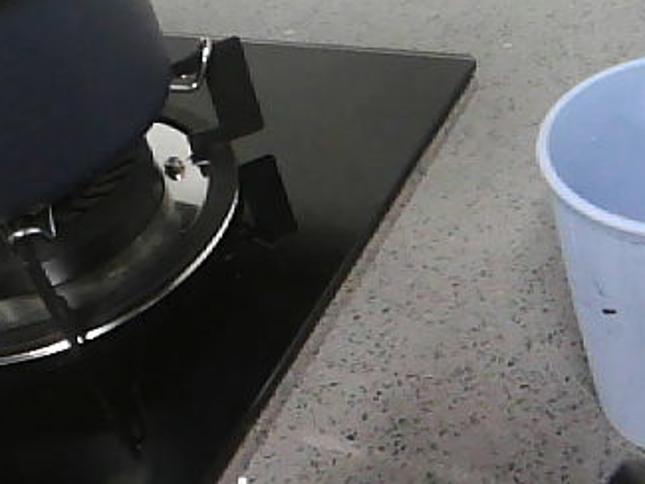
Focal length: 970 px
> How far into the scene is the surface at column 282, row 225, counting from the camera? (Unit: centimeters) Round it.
43 centimeters
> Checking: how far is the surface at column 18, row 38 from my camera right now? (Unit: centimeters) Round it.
33 centimeters
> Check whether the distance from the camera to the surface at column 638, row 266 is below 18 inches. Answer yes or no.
yes
